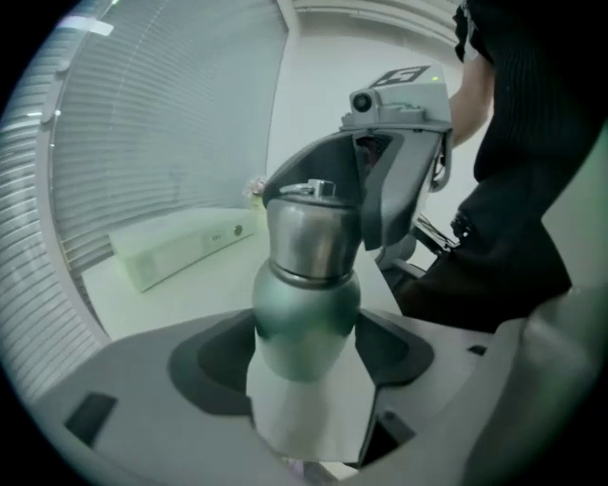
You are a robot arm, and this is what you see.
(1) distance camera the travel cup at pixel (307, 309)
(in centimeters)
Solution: about 6.0 centimeters
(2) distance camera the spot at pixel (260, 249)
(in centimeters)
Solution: about 31.2 centimeters
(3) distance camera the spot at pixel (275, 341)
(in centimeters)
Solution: about 6.9 centimeters
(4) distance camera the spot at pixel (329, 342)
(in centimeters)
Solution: about 6.7 centimeters
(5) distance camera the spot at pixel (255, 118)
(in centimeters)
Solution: about 64.8 centimeters
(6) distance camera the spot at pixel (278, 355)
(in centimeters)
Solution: about 7.3 centimeters
